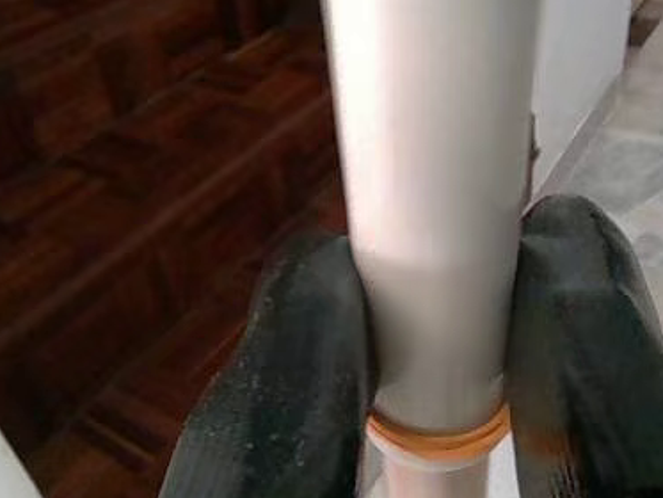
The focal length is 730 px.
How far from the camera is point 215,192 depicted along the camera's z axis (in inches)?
35.74

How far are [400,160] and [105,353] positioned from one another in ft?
2.69

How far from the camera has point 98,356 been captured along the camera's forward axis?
83.1cm

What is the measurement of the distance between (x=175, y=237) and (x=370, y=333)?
0.80 m

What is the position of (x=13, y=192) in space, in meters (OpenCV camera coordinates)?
(-0.383, -0.068, 0.900)

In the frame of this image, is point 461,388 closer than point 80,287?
Yes

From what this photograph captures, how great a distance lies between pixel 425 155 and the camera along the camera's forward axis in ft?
0.24

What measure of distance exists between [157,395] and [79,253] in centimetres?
18.3

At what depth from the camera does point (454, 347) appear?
0.09 metres

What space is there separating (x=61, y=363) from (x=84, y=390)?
0.05 meters

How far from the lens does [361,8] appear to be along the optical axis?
64 millimetres

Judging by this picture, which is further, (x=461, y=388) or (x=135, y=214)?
(x=135, y=214)

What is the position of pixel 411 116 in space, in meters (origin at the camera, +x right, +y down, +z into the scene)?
(0.008, -0.013, 0.070)

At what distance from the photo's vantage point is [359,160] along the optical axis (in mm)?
75

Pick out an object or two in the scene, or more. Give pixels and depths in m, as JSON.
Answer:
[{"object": "broom handle", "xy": [431, 118], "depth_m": 0.069}]

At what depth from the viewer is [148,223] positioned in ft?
2.79

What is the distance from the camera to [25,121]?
36.03 inches
